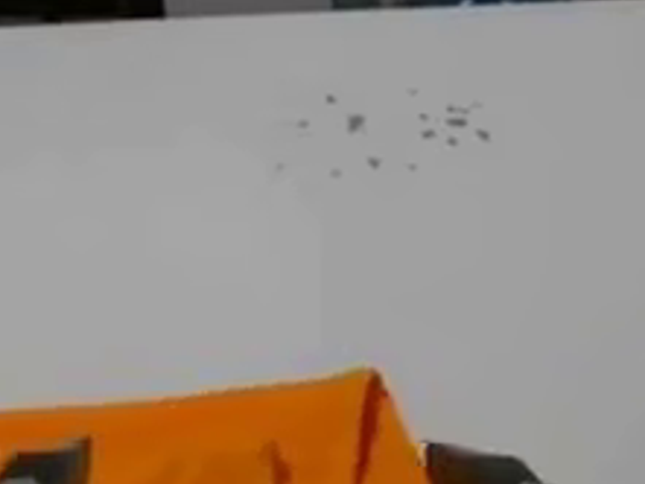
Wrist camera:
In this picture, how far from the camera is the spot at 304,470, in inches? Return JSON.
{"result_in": 13.5}
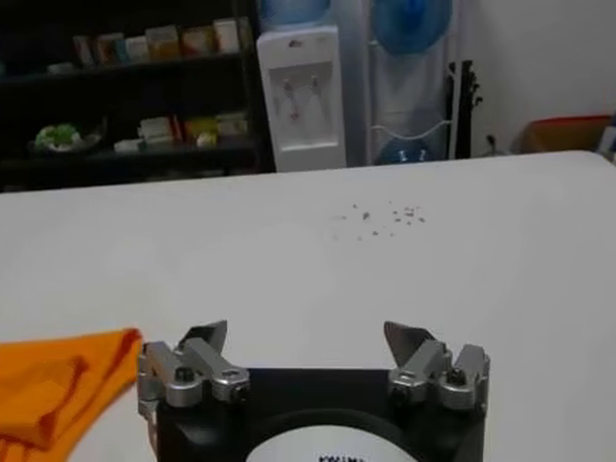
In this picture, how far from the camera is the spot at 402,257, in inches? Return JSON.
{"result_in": 18.1}
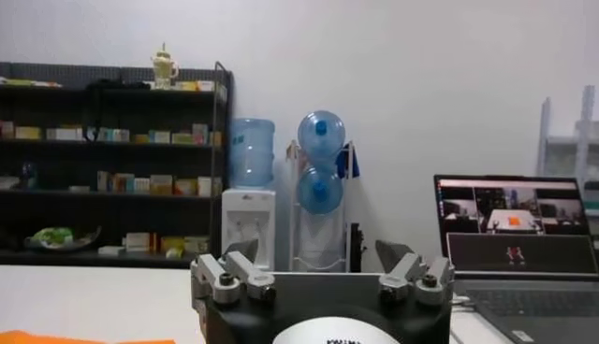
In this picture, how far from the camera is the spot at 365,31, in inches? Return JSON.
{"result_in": 82.9}
